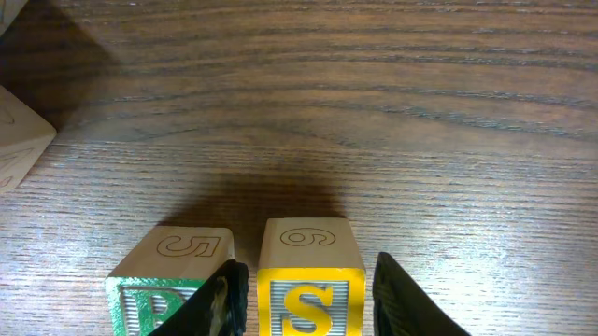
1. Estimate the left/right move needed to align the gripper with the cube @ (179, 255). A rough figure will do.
36 millimetres to the left
